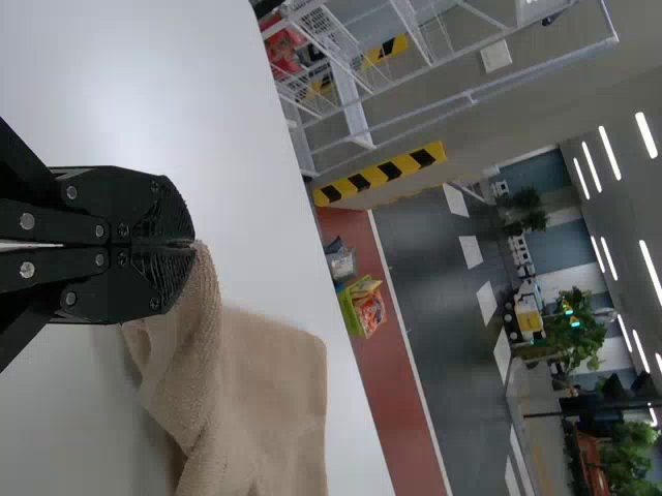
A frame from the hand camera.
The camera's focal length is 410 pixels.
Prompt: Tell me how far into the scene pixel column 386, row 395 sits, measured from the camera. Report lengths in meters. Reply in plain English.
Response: That's 2.52m.

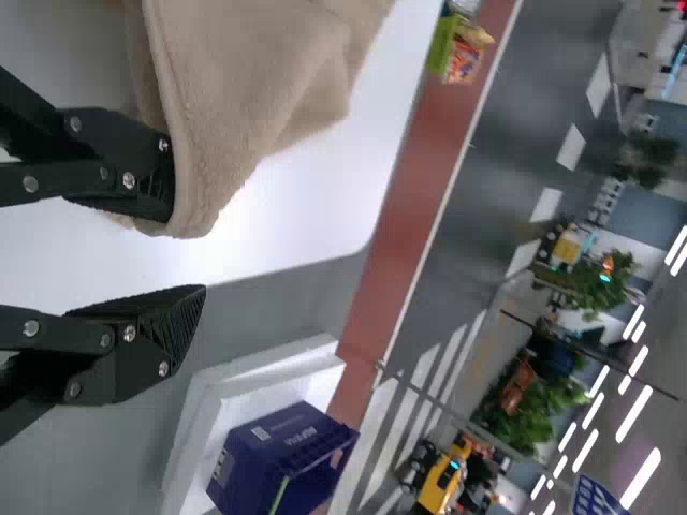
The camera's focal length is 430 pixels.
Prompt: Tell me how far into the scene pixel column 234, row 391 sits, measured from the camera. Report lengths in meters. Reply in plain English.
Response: That's 1.63m.

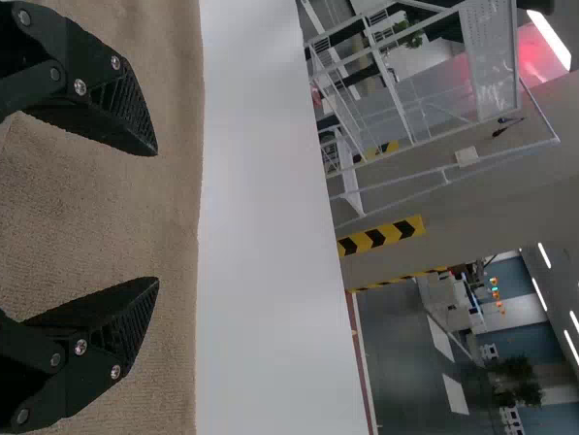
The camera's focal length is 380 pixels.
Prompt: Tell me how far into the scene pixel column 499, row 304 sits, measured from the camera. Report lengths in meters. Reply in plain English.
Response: That's 12.40m.

